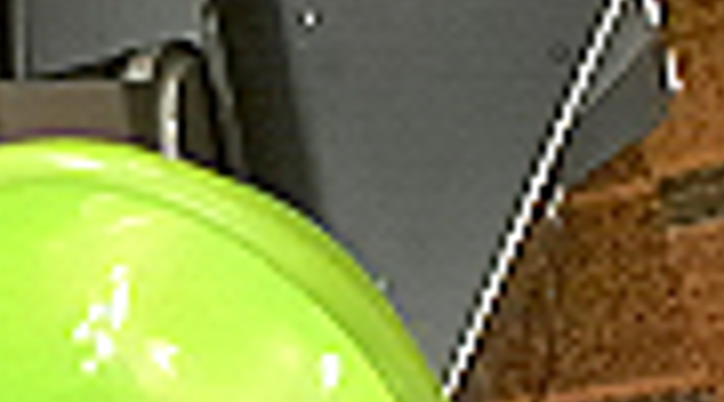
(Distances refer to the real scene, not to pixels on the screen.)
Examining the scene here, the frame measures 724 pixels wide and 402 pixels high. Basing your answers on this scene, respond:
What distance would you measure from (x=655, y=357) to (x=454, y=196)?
0.386 m

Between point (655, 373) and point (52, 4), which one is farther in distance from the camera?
point (655, 373)

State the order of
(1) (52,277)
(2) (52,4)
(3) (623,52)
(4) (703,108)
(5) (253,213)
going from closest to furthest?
(5) (253,213) < (1) (52,277) < (3) (623,52) < (2) (52,4) < (4) (703,108)

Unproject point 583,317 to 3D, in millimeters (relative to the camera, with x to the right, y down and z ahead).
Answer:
(205, 109, 698)

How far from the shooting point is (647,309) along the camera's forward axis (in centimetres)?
68.3

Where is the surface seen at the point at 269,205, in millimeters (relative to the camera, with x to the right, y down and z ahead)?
(-15, 1, 116)

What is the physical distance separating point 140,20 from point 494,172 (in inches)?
10.31

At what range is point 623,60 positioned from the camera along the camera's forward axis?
377 mm

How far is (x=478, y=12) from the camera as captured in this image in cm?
40.2

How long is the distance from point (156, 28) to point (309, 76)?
0.127 metres

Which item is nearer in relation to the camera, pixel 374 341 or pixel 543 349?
pixel 374 341

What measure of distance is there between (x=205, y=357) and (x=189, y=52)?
0.960 ft

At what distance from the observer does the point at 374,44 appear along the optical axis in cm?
41.6

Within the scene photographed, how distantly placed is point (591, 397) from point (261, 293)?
2.054 ft

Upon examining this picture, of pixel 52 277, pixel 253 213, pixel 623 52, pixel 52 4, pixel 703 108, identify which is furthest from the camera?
pixel 703 108

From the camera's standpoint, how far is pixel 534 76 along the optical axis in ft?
1.281

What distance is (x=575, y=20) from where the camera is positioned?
0.386 m

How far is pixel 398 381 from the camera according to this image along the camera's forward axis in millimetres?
117

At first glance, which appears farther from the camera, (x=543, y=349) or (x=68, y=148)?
(x=543, y=349)

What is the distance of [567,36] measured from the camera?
0.387 meters

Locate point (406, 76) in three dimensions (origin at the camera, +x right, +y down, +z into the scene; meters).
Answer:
(0.024, -0.070, 0.411)

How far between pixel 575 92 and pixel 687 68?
0.334 meters

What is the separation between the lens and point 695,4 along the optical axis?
2.130ft
